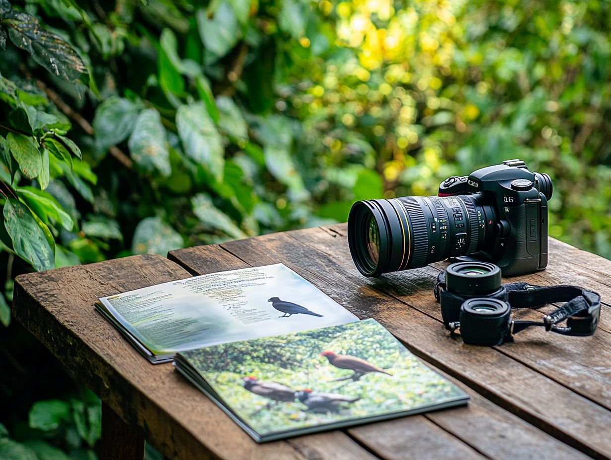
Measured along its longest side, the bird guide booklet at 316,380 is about 25 centimetres.
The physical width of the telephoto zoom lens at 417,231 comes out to 8 centimetres.
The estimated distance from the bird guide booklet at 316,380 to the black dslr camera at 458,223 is 31 centimetres.
